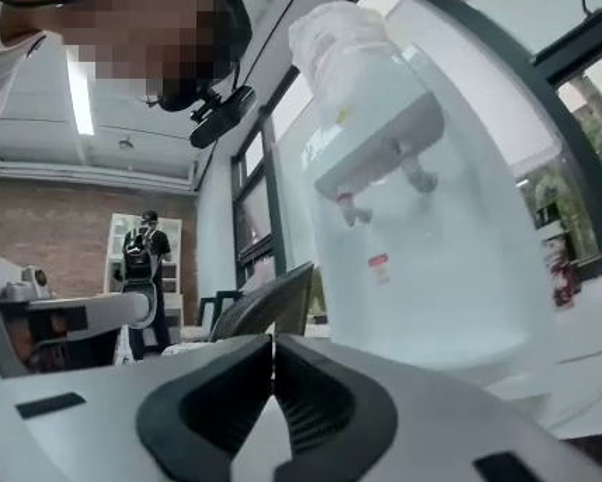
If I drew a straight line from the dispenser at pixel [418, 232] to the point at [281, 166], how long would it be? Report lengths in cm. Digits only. 176.0
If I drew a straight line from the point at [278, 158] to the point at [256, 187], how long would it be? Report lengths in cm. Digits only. 53.3
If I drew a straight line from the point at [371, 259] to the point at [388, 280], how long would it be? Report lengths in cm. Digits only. 4.3
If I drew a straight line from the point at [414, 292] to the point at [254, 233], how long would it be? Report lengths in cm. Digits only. 211.0
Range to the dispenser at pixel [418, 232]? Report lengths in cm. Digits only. 26.9
